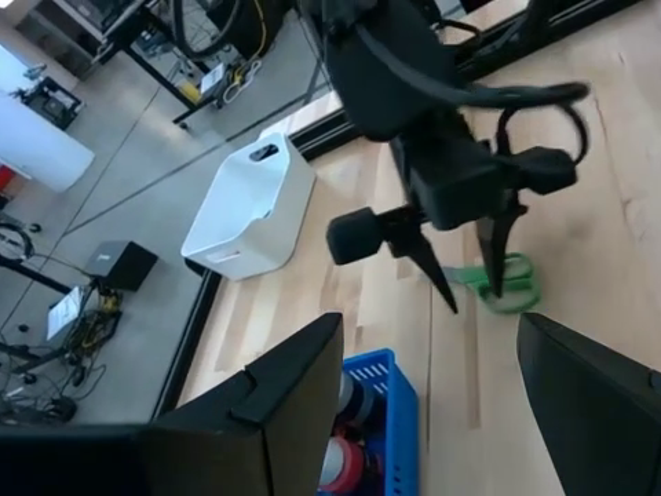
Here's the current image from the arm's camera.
### gripper needs to line up with the basket at (371,367) — move left or right?
left

### Can you tell me whether the scissors is more than 30 in from the gripper's fingertips in a straight line? Reply YES or NO.
NO

### Which vertical direction in the image leads the gripper toward the basket at (371,367)?
down

